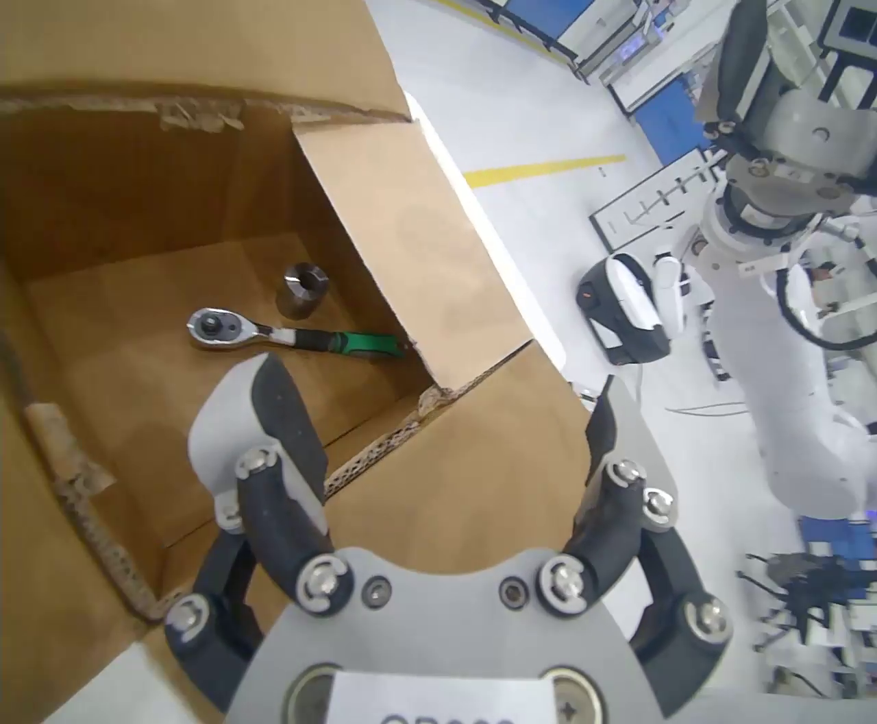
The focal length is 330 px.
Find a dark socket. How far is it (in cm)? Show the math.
Position in the image: (303, 291)
Opposite edges: (292, 319), (313, 263)
Size in the image = √((313 - 292)² + (319 - 263)²) = 60 px
Physical size ≈ 5.7 cm
Distance = focal length · physical size / size in the image = 330 · 5.7 / 60 = 31.4 cm
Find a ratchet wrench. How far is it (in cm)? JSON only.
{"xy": [274, 335], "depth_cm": 29.6}
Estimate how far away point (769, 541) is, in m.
2.922
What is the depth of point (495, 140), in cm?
217.5
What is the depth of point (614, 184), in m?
3.427
